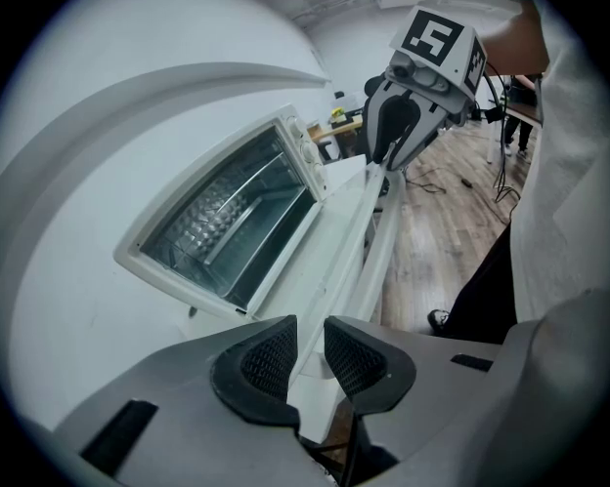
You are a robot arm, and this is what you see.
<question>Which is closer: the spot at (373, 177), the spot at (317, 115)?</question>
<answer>the spot at (373, 177)</answer>
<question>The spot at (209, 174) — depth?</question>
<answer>~19.6 cm</answer>
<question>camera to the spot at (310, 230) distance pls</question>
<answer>~38.5 cm</answer>
